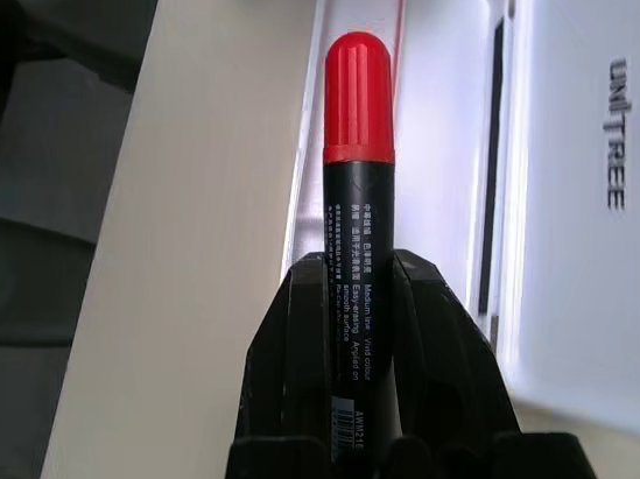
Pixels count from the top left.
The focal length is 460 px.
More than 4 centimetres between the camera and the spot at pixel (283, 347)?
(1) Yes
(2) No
1
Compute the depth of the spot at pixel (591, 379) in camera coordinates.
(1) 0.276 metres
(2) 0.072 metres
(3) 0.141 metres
3
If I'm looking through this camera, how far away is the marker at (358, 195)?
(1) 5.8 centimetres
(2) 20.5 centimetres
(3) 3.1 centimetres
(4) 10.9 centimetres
4
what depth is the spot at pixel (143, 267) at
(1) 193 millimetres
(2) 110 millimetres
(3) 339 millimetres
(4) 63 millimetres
1
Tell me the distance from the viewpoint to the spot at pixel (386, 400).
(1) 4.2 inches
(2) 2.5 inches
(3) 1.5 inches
1
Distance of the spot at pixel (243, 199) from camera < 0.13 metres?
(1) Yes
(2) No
2
